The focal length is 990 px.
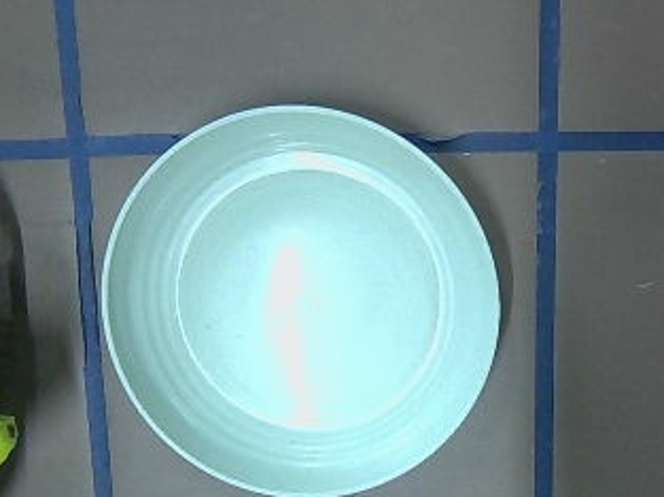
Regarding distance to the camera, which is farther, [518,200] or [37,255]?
[37,255]

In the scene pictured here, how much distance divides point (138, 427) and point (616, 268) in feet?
0.87

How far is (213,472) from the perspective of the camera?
521mm

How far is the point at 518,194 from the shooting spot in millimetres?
499

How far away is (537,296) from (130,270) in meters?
0.21

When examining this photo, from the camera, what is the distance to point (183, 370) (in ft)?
1.73

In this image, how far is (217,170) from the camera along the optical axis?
508mm

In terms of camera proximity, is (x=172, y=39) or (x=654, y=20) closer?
(x=654, y=20)

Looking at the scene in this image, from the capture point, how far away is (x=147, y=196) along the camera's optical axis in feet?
1.67

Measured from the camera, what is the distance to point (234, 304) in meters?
0.52

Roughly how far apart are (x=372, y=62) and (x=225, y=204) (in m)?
0.10

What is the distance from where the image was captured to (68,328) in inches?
21.40

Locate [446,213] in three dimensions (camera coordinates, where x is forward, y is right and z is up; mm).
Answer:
(489, 56, 17)

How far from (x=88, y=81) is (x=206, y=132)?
0.07 meters

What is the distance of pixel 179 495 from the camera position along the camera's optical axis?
0.55 metres

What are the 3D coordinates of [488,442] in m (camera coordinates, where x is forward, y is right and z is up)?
(0.517, 0.083, -0.103)

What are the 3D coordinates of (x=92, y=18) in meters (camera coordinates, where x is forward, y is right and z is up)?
(0.521, -0.116, 0.112)

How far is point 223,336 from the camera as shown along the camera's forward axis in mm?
525

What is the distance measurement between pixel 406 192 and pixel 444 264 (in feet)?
0.13

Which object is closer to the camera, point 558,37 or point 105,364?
point 558,37

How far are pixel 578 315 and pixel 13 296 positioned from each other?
0.965 ft
